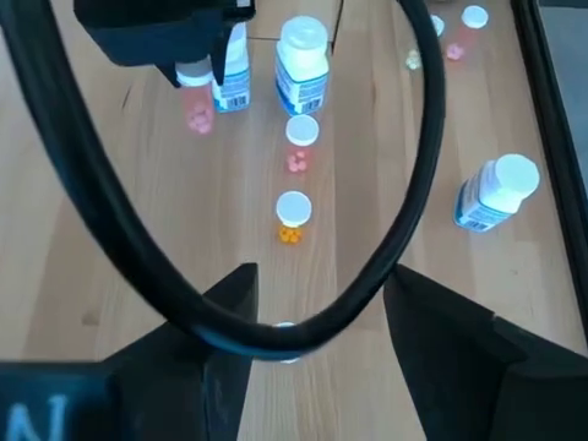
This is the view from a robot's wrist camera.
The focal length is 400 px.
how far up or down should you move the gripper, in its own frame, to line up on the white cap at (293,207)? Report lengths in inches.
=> down by 1.7 in
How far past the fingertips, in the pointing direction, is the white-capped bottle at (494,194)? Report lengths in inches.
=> 9.5 in
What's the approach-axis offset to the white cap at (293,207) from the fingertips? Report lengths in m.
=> 0.190 m
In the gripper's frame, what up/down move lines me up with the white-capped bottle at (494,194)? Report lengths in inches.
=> down by 1.9 in
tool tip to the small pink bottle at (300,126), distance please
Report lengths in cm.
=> 23.9 cm
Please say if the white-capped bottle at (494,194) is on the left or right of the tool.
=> right
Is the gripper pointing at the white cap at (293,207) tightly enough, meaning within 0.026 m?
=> no
